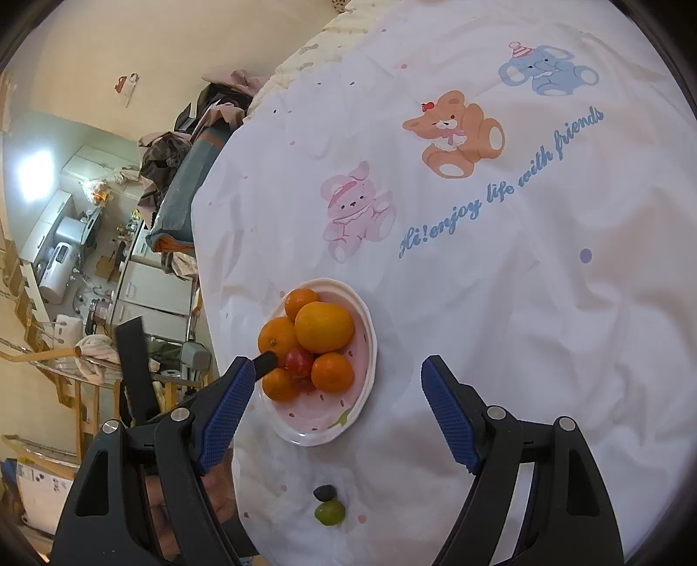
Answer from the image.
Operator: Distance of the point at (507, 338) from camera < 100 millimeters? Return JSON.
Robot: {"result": false}
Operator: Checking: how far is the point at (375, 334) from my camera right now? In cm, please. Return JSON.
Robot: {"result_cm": 25.9}
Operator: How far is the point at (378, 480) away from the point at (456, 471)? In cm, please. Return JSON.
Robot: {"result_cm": 7.8}
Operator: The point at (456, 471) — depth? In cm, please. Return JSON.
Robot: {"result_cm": 16.2}
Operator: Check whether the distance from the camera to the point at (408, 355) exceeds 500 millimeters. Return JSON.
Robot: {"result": false}
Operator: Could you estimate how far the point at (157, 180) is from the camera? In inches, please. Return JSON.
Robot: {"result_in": 27.4}
